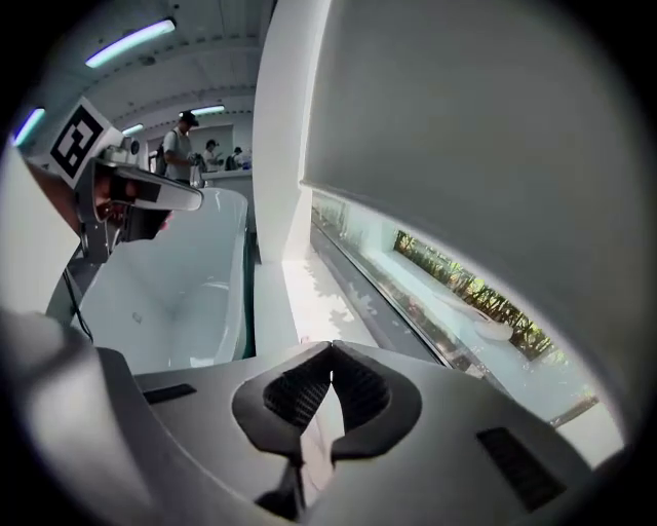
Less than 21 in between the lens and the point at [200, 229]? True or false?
False.

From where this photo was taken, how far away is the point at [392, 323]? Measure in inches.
14

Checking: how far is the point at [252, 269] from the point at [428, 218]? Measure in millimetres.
590

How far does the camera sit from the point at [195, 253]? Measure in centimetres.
72

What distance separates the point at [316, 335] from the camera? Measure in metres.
0.36

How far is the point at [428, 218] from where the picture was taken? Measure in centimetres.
12

